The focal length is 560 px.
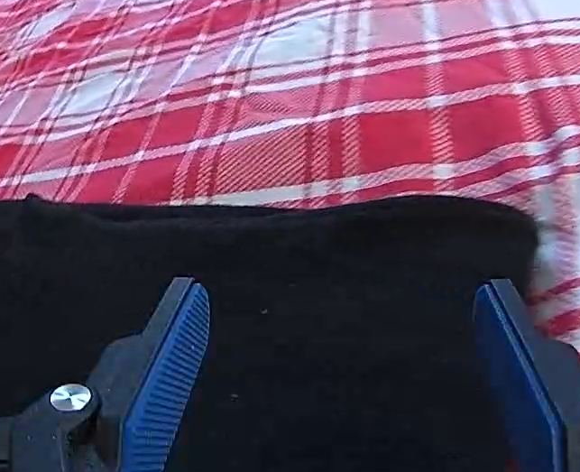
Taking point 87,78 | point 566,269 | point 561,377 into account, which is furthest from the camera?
point 87,78

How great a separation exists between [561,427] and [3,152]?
41.1 centimetres

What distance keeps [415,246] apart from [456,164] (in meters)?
0.05

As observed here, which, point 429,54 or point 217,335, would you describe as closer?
point 217,335

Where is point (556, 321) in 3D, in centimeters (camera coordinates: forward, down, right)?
(14.8, 2.8, 7.7)

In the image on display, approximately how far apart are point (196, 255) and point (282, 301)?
4.4 centimetres

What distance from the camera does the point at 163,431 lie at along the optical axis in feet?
0.29

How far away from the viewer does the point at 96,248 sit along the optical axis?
232 millimetres

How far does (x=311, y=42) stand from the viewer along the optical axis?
314 mm

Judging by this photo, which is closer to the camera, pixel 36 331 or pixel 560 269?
pixel 560 269

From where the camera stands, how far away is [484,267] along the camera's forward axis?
0.532ft

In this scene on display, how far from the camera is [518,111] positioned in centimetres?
21.1

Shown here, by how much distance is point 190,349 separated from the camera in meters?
0.11

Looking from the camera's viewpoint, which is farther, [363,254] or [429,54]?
[429,54]

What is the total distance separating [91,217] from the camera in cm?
25.1

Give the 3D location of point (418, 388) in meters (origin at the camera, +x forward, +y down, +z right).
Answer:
(0.145, 0.042, 0.034)

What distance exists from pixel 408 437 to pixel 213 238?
10.7cm

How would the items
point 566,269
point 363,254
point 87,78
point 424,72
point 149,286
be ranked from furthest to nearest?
point 87,78 → point 424,72 → point 149,286 → point 363,254 → point 566,269

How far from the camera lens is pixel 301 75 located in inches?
11.70

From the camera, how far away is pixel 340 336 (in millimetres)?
166

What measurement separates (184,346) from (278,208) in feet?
0.46

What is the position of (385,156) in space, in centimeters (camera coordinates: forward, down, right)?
(22.9, -3.3, 4.0)

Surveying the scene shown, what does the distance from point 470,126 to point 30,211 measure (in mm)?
218
